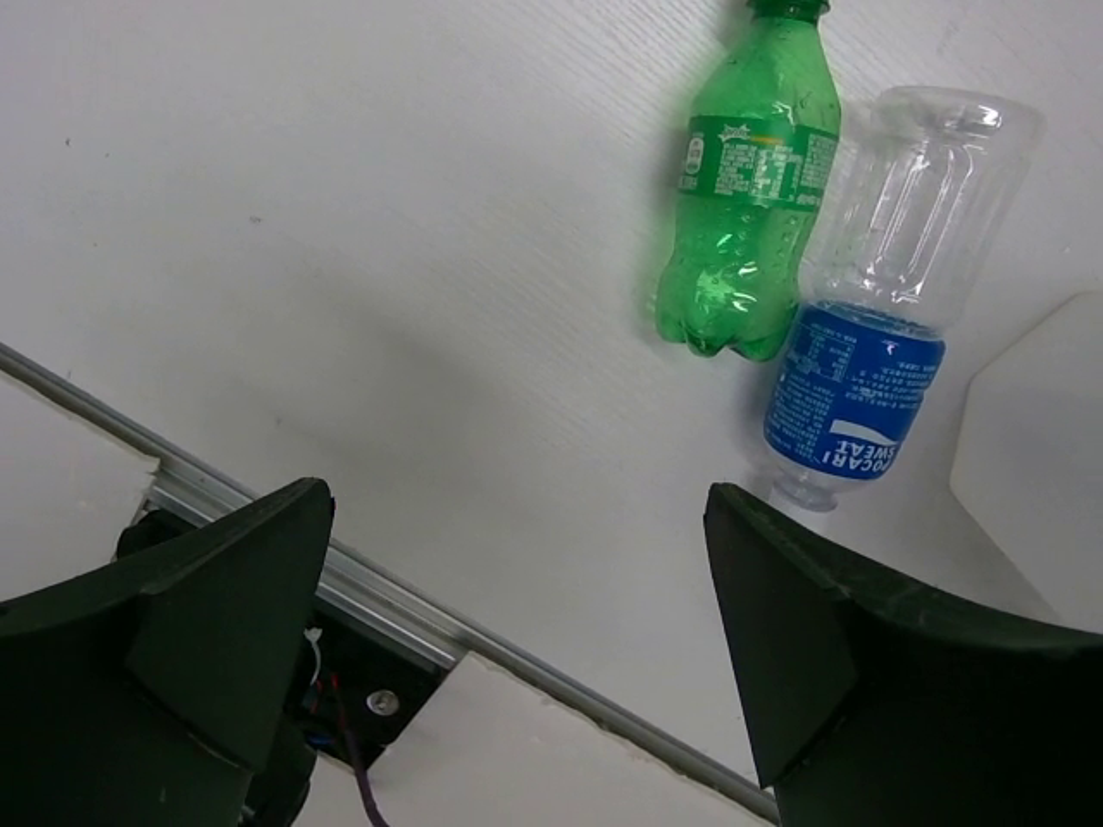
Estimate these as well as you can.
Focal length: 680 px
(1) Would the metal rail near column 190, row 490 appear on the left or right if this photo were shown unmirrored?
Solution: Left
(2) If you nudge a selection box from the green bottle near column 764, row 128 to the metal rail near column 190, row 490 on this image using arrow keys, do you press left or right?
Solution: Left
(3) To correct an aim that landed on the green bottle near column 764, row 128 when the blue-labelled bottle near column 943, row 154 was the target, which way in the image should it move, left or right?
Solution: Right
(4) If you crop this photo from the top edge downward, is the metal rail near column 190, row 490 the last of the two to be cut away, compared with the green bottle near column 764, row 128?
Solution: Yes
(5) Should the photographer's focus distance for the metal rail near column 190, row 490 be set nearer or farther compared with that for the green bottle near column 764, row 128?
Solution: Farther
